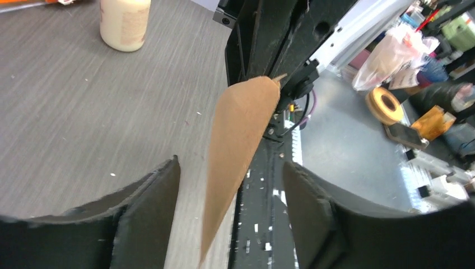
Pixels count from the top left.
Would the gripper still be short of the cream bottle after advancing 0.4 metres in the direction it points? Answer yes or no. no
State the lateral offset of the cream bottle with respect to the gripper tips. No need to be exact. left by 0.18 metres
